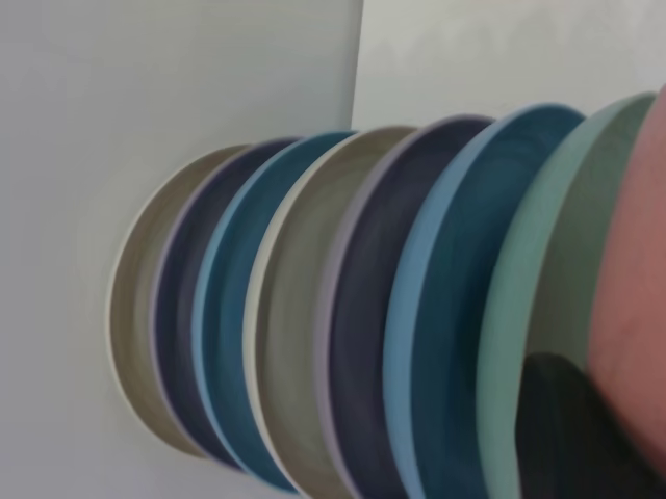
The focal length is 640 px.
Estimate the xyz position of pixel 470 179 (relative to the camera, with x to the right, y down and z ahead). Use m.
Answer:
(0.046, -0.028, 0.226)

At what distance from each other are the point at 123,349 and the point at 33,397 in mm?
60

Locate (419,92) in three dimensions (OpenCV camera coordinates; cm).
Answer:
(5.5, -11.4, 44.1)

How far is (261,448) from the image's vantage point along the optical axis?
0.984 ft

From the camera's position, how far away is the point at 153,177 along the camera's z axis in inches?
14.97

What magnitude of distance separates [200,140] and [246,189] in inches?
4.74

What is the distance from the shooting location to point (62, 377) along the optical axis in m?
0.36

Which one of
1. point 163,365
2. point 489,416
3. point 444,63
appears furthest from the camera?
point 444,63

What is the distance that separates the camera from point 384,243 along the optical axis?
0.25m

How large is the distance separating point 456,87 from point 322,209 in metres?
0.19

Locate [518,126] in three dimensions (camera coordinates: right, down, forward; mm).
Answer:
(68, -50, 243)

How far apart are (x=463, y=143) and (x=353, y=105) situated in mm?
221

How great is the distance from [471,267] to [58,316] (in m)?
0.24

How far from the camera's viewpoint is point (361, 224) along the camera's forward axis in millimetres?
244

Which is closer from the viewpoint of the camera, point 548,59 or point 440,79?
point 548,59

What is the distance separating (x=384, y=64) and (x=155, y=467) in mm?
313

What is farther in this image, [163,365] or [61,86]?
[61,86]

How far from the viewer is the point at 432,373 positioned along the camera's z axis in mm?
222

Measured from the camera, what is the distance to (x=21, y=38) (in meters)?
0.33

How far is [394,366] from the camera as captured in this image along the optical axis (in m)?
0.22

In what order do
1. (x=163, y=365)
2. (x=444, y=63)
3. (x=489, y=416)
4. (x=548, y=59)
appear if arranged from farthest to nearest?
(x=444, y=63) > (x=548, y=59) > (x=163, y=365) > (x=489, y=416)

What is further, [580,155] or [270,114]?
[270,114]

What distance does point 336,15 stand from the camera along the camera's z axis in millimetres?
470
